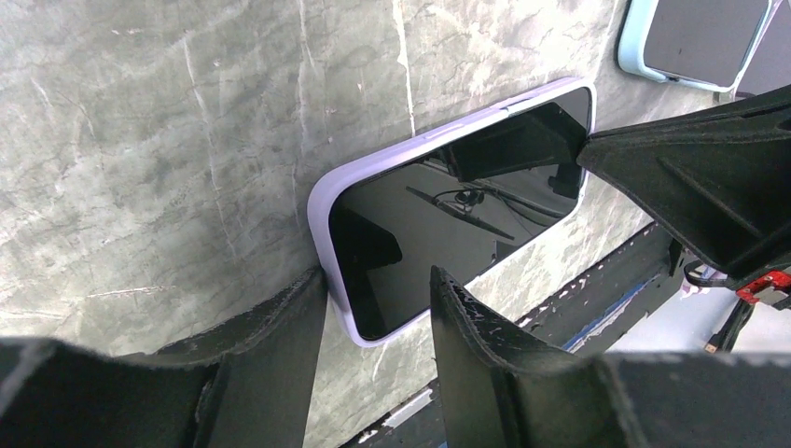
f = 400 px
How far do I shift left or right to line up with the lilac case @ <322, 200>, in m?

Roughly 0.017 m to the left for the lilac case @ <322, 200>.

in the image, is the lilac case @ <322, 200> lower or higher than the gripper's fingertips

The lilac case @ <322, 200> is higher in the image.

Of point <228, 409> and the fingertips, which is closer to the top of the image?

The fingertips are nearer the top of the image than point <228, 409>.

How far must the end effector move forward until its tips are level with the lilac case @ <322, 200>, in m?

About 0.007 m, forward only.

